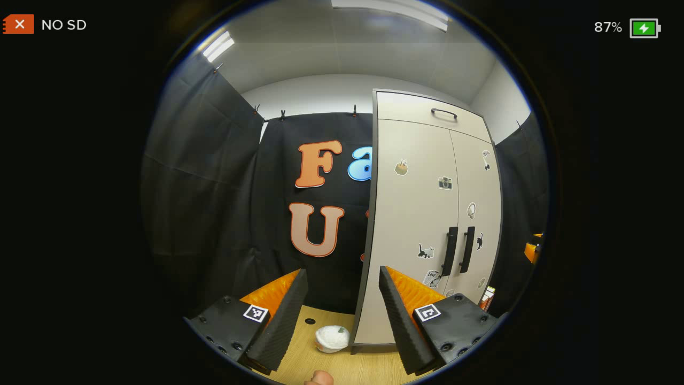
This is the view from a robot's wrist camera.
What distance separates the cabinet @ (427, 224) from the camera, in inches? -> 15.2in
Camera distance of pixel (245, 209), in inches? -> 32.5in
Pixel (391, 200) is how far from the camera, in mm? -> 411mm
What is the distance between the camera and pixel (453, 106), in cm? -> 46.2cm
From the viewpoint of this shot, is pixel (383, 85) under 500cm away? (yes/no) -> yes
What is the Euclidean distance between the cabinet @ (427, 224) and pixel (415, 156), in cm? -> 21.3cm
